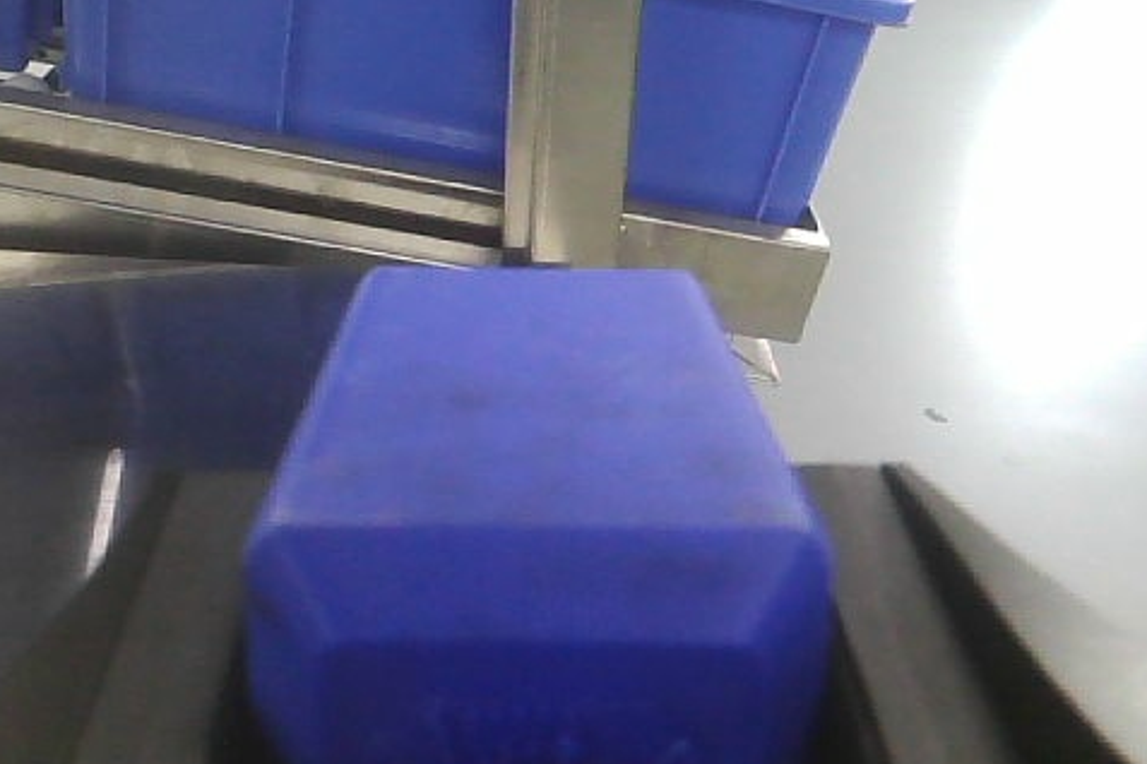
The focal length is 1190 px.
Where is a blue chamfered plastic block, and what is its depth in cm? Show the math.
Location: (539, 553)
Opposite edges: (248, 554), (828, 554)
Apparent size = 828 - 248 = 580 px
Real size ≈ 3.9 cm
Distance = focal length * real size / apparent size = 1190 * 3.9 / 580 = 8.0 cm
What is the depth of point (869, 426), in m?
1.702
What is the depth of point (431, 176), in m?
0.677
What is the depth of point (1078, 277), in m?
2.077
